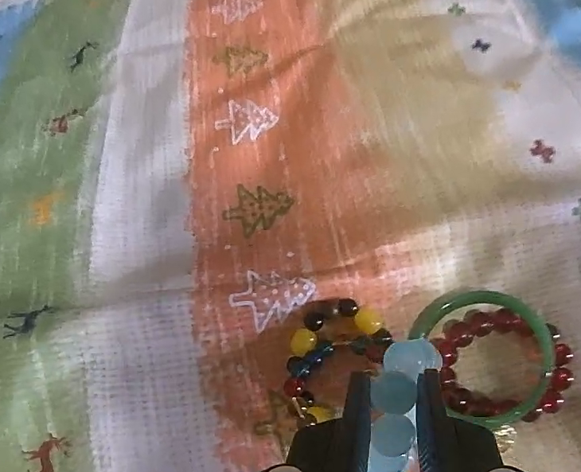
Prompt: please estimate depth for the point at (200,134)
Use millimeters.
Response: 320 mm

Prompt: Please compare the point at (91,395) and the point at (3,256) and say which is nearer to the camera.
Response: the point at (91,395)

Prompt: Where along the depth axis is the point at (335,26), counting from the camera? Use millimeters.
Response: 373 mm

